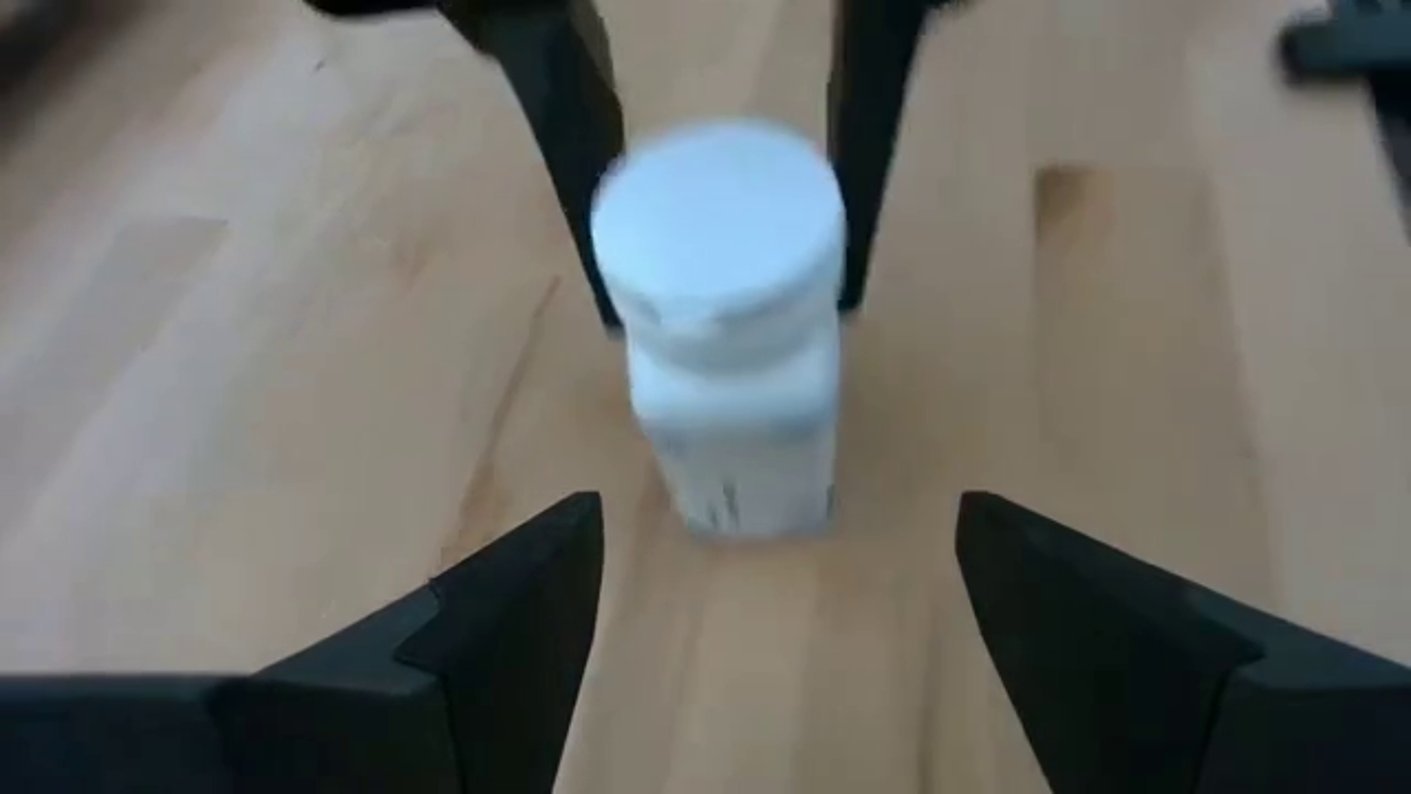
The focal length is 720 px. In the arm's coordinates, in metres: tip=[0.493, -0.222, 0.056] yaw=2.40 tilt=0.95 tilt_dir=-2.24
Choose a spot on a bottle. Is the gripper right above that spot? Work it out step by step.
Bottle: pixel (724, 331)
Spot straight below the gripper: (784, 634)
Gap right in the image ~ -0.006 m
Gap up in the image ~ 0.017 m
Image right, in the arm's axes = (cos(yaw), sin(yaw)) = (cos(2.40), sin(2.40)) = (-0.737, 0.675)
Image up, in the arm's axes = (-sin(yaw), cos(yaw)) = (-0.675, -0.737)
Move = gap right * image right + gap up * image up = -0.006 * (-0.737, 0.675) + 0.017 * (-0.675, -0.737) = (-0.007, -0.017) m
Target = tip + move = (0.493, -0.222) + (-0.007, -0.017) = (0.486, -0.239) m
Length of the move = sqrt((-0.007)**2 + (-0.017)**2) = 0.018 m
Lined up (within 0.02 m)? 0.018 < 0.02, so yes
